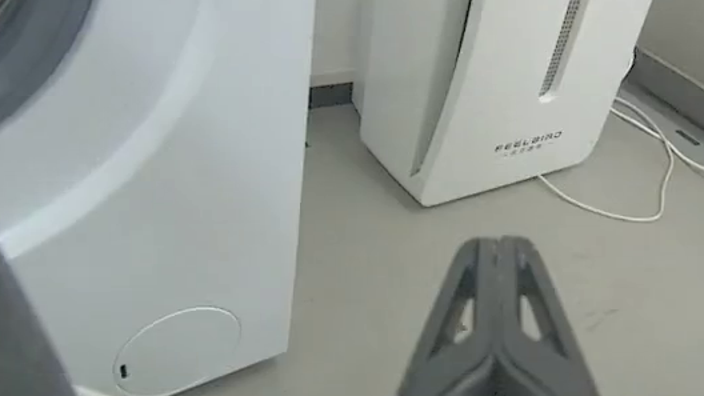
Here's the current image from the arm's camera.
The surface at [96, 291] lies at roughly 577 mm from the camera.
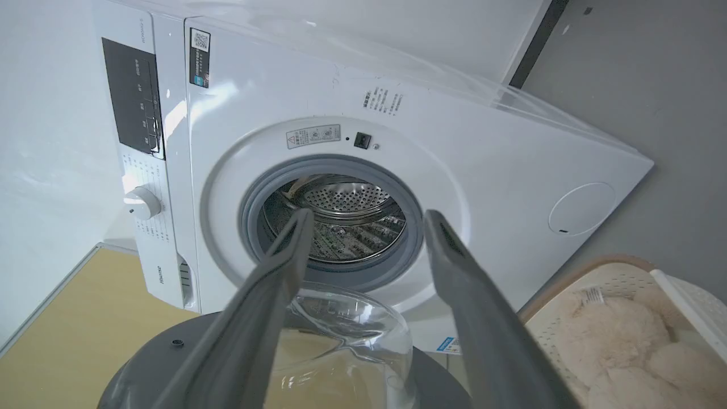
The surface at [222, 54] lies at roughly 336 mm from the camera.
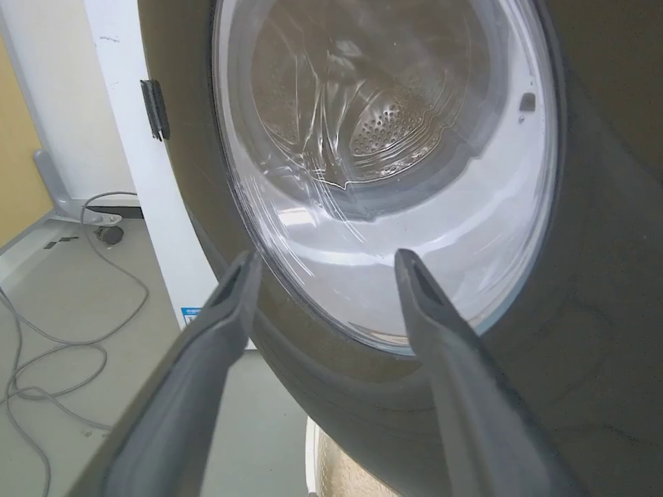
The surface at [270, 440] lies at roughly 534 mm from the camera.
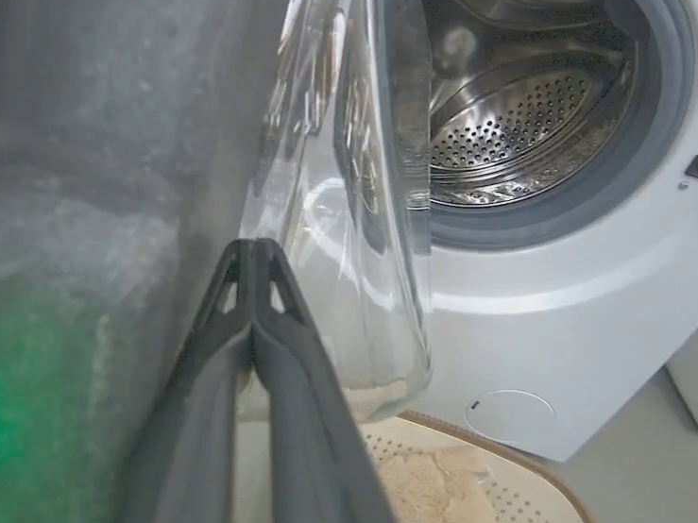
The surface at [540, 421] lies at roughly 702 mm from the camera.
